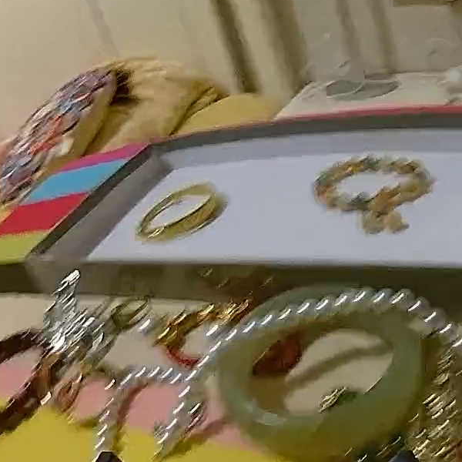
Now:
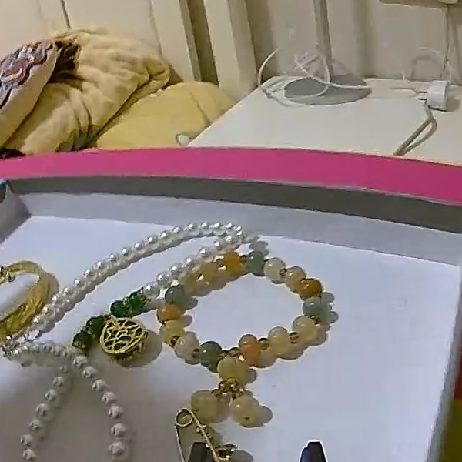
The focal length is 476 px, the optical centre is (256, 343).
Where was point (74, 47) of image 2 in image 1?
[126, 73]
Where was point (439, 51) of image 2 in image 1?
[451, 42]
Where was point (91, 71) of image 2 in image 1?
[146, 92]
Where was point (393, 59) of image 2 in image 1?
[412, 55]
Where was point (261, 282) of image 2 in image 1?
[377, 173]
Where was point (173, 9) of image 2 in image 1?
[213, 32]
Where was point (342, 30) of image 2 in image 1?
[364, 35]
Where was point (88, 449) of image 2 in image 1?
[293, 259]
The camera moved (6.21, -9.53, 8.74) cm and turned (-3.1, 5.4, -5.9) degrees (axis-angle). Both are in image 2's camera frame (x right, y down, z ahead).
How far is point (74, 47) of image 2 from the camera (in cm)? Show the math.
Same point in image 1: (126, 73)
Lens distortion: too large to triangulate
Estimated depth ≈ 81.2 cm
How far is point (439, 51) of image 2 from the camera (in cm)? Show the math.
Same point in image 1: (451, 42)
Lens distortion: too large to triangulate
Estimated depth ≈ 72.1 cm
